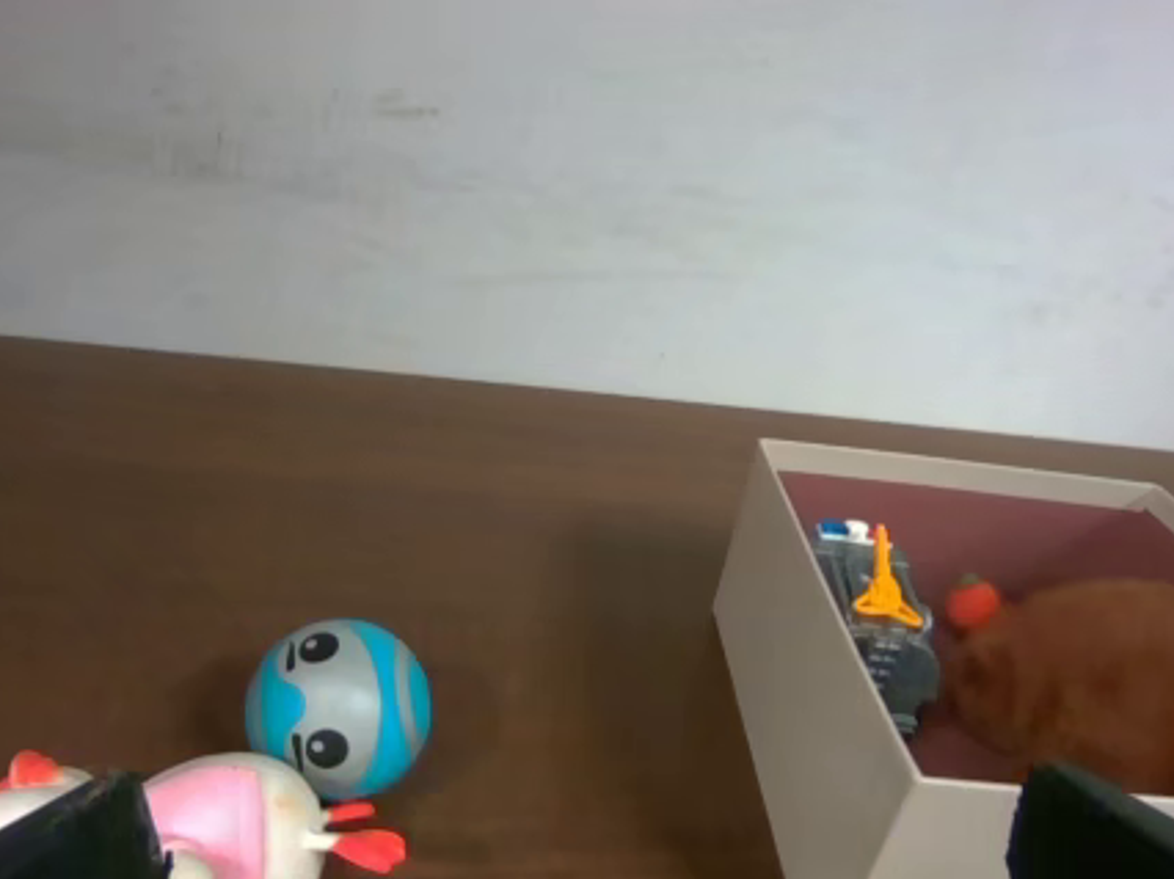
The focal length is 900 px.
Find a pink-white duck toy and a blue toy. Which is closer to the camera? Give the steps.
Pink-white duck toy: at (241, 817), depth ≈ 23.4 cm
Blue toy: at (337, 712), depth ≈ 27.0 cm
Compare the depths: 23.4 < 27.0
Answer: pink-white duck toy
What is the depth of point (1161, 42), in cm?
56.0
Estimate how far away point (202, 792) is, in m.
0.23
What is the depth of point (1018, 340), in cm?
65.5
